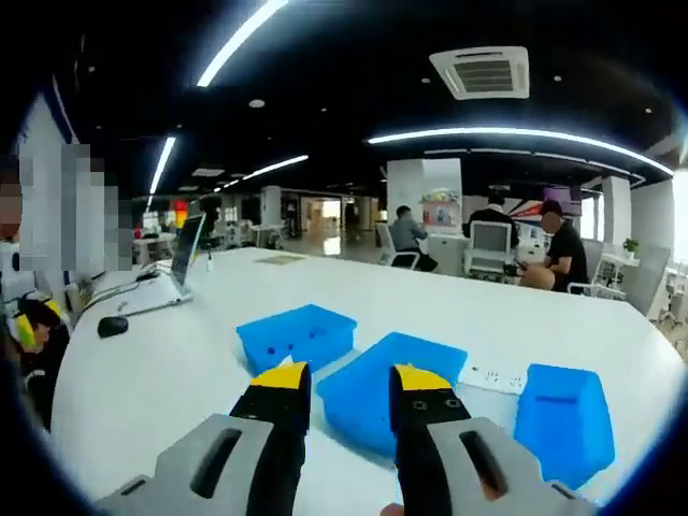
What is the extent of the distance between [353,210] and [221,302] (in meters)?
4.20

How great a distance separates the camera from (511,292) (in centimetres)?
61.1

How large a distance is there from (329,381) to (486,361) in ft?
0.86

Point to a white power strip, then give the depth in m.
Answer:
(488,380), 0.256 m

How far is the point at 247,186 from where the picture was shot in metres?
4.82

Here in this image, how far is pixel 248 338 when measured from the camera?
329 millimetres

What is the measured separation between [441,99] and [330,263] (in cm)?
269.0

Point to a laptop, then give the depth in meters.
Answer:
(161,286), 0.595 meters

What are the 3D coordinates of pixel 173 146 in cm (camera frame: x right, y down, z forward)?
(-347.8, -224.5, 308.1)

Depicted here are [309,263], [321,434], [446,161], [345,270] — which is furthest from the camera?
[446,161]

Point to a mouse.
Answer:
(111, 325)

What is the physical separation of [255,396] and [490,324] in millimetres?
516

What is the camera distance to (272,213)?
4689 millimetres

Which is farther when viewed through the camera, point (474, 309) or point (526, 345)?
point (474, 309)

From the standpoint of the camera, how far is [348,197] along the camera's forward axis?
4636 millimetres

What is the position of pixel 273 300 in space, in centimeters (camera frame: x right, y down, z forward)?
(-20.8, 11.2, 59.6)

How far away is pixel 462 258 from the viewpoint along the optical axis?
2772mm

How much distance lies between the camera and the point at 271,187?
463.7cm

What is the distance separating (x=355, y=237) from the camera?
4565 mm

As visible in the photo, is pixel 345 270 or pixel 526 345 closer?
pixel 526 345
